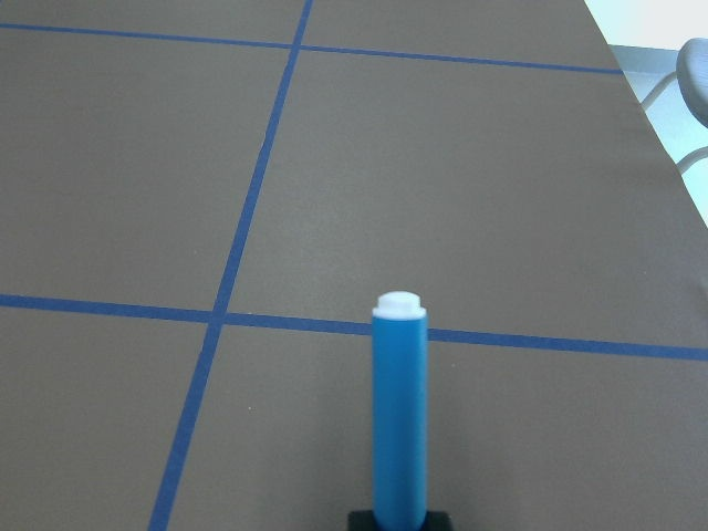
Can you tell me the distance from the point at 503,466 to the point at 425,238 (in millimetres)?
190

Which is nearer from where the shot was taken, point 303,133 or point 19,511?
point 19,511

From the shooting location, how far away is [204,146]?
0.493 meters

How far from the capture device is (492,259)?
0.419 m

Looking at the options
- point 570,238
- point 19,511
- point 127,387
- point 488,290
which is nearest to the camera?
point 19,511

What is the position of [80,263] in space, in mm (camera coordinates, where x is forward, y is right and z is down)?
(392, -211, 0)

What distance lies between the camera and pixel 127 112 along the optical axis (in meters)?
0.522

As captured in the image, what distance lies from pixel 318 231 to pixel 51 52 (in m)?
0.420

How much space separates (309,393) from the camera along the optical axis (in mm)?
334

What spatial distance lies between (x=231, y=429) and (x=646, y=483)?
10.03 inches

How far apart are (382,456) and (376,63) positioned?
549mm

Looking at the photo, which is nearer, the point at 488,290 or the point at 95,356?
the point at 95,356

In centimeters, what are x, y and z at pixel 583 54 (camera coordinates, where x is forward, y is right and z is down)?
(65.5, 29.5, -26.9)

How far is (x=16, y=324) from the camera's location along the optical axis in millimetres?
355

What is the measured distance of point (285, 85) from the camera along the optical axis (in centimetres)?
56.9

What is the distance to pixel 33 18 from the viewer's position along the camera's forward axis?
2.096 feet

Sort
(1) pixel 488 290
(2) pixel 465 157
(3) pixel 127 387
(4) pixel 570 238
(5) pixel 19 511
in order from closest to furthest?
(5) pixel 19 511, (3) pixel 127 387, (1) pixel 488 290, (4) pixel 570 238, (2) pixel 465 157

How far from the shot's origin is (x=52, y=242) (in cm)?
40.4

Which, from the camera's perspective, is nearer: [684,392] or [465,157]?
[684,392]

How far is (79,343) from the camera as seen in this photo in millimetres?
348

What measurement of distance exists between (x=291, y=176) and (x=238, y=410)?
22.9 centimetres

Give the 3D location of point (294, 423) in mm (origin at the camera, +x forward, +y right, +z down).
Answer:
(321, -37, 100)

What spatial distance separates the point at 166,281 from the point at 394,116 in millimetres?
295
